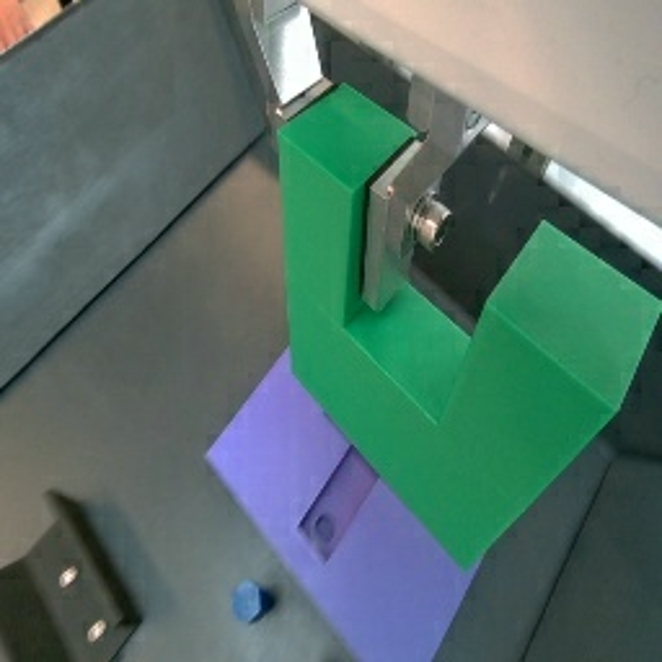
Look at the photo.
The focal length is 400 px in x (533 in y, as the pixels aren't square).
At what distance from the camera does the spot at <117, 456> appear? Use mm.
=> That's 433 millimetres.
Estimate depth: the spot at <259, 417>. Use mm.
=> I'd say 389 millimetres.
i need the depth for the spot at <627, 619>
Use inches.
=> It's about 12.9 inches away.
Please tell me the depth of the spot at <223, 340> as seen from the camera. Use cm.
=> That's 47.9 centimetres.
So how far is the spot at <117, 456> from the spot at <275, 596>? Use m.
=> Best guess: 0.204 metres.
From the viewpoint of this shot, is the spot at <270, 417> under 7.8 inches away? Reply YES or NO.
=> NO
